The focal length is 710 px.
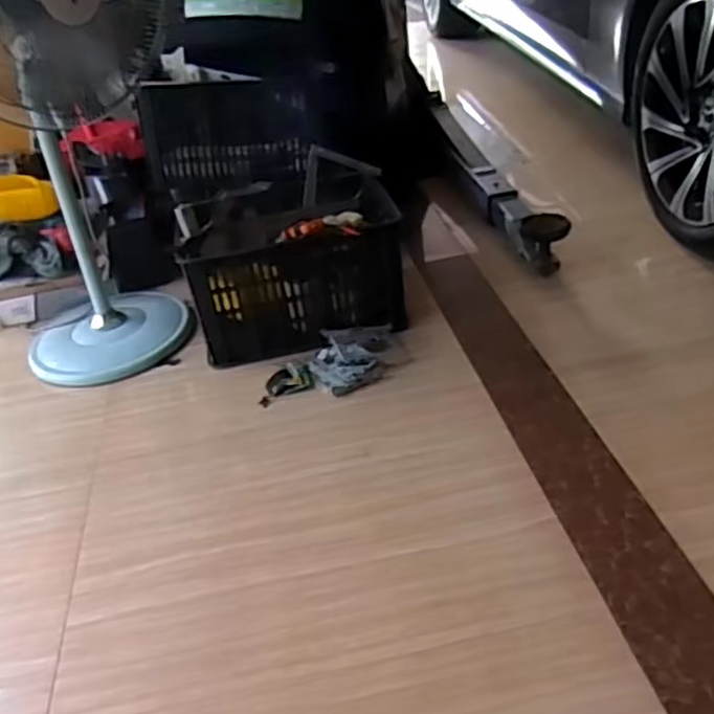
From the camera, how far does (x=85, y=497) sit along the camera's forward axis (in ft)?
4.535

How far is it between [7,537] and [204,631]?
47.4 centimetres

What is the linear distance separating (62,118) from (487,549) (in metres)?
1.886

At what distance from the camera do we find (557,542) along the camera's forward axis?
113.8 centimetres

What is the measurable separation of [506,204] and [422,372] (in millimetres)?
760

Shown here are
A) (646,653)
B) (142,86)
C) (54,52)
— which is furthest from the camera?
(54,52)

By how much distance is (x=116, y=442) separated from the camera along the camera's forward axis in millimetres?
1469

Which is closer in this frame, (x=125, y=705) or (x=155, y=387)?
(x=125, y=705)

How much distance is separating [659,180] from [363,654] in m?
1.516

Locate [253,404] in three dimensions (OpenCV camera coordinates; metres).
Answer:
(-0.222, 0.103, 1.528)

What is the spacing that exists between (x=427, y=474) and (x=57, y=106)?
1.704m

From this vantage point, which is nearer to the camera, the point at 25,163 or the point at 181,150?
the point at 181,150

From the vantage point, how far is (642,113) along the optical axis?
1.979 m

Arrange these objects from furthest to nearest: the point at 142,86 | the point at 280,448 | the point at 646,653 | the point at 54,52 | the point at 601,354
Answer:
the point at 54,52 → the point at 142,86 → the point at 601,354 → the point at 280,448 → the point at 646,653

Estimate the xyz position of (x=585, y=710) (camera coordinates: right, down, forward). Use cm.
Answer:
(29.7, 46.0, 92.3)

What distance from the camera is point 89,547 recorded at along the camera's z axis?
124.1 cm

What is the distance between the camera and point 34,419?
180.7 centimetres

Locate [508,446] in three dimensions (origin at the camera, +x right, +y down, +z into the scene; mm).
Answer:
(284, 168, 1333)

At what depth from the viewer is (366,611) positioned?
1.070 m

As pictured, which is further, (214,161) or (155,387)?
(214,161)

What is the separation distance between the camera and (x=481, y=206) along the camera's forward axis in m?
2.143

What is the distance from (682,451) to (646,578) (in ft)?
1.063

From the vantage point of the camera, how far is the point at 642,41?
6.361 ft
